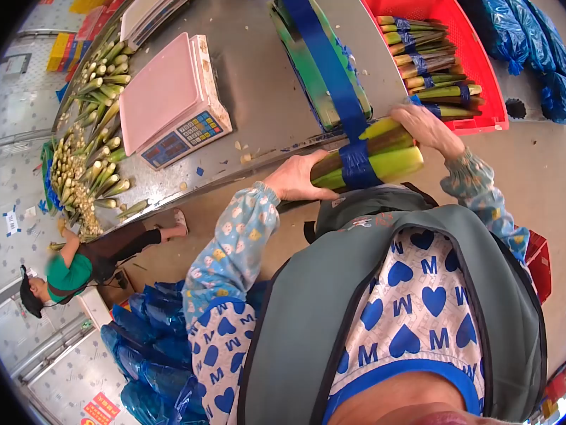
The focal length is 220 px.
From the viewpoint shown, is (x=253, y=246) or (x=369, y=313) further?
(x=253, y=246)

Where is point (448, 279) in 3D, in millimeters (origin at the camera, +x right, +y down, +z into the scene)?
(146, 61, 145)

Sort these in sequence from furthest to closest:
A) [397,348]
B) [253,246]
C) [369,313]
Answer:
1. [253,246]
2. [369,313]
3. [397,348]

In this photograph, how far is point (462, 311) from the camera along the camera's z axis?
0.118m

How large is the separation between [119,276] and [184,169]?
8.776ft

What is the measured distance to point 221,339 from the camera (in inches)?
8.70

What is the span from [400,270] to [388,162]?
0.563ft

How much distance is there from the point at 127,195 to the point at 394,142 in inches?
36.66

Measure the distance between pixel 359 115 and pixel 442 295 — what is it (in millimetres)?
300

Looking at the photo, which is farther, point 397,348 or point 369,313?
point 369,313

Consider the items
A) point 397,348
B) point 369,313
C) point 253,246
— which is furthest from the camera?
point 253,246

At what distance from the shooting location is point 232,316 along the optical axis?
25.9cm

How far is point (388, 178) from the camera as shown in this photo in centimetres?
31.1

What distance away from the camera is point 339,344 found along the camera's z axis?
0.147 m

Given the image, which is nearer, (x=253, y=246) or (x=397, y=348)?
(x=397, y=348)

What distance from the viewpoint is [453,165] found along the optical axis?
0.242 metres

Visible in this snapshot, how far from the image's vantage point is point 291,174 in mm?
358

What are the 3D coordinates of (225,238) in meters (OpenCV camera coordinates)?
(-0.089, 0.041, 0.328)

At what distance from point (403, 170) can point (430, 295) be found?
20.7 centimetres

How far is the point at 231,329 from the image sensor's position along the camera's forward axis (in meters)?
0.240

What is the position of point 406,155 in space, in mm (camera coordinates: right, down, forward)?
(174, -81, 263)

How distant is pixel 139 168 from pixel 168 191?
0.634 ft

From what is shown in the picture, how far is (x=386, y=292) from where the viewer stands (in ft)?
0.550
